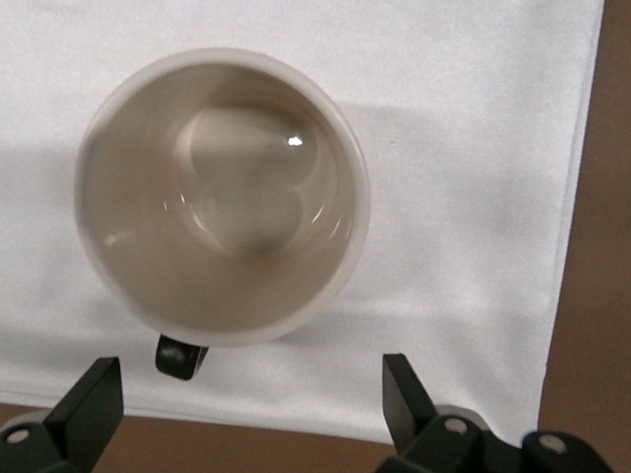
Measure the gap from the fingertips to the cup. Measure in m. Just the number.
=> 0.087
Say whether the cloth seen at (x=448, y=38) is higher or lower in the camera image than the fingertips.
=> higher
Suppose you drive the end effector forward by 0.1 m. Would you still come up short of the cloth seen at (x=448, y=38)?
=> no
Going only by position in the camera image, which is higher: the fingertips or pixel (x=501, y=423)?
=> the fingertips
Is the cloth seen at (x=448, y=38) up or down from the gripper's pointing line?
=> up
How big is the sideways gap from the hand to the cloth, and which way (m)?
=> right by 0.088
